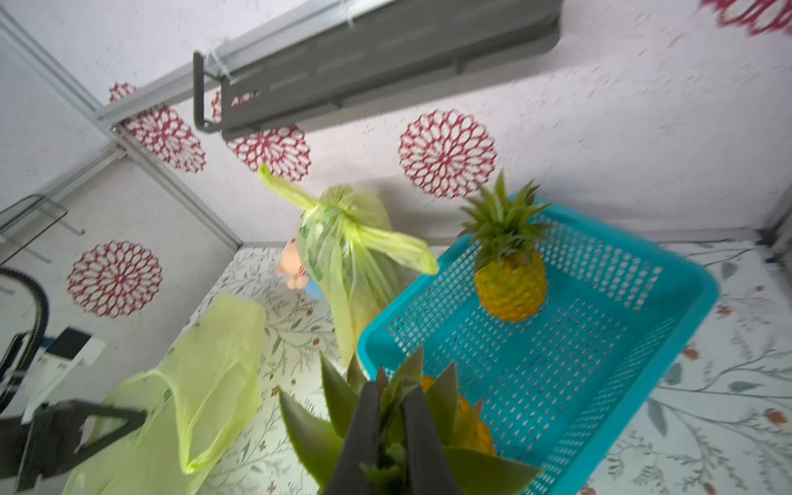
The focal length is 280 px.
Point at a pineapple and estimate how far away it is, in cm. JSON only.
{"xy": [510, 267], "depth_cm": 35.7}
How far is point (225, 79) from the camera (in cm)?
45.0
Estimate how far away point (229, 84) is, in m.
0.450
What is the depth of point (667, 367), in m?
0.258
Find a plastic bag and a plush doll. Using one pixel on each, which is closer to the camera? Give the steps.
Plastic bag: pixel (353, 253), depth ≈ 38.5 cm
Plush doll: pixel (290, 267), depth ≈ 61.7 cm
Compare the depths: 38.5 < 61.7
Closer: plastic bag
